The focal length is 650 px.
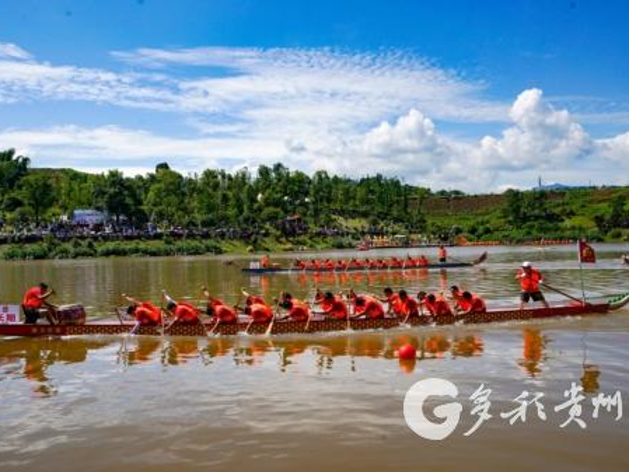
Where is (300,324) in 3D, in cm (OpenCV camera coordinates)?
(-42, 262, 1922)

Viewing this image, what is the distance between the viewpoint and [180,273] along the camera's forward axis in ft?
162

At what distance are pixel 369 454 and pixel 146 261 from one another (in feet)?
213

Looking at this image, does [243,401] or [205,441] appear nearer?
[205,441]

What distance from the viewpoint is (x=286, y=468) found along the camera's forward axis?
29.6ft

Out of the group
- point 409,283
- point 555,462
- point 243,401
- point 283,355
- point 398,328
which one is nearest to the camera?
point 555,462

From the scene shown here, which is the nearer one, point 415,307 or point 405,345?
point 405,345

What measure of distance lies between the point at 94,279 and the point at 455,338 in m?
32.9

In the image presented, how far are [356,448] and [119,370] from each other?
25.3 feet

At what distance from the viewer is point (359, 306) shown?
19.9 meters

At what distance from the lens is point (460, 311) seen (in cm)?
2045

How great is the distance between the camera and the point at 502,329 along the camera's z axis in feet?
64.1

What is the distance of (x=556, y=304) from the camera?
74.3 ft

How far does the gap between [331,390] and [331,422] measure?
2113 millimetres

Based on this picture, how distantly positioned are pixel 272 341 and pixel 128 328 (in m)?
4.50

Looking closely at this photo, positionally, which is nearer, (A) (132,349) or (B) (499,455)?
(B) (499,455)

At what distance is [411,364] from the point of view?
15.0 m

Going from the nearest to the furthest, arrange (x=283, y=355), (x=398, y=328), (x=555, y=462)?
(x=555, y=462) < (x=283, y=355) < (x=398, y=328)

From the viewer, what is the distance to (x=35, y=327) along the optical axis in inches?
770

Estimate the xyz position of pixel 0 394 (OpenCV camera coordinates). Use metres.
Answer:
(-6.51, 3.29, 13.23)

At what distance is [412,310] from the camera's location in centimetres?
2007

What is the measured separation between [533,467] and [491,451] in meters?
0.70

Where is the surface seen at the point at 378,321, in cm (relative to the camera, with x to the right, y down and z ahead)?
(195, 259, 1970)
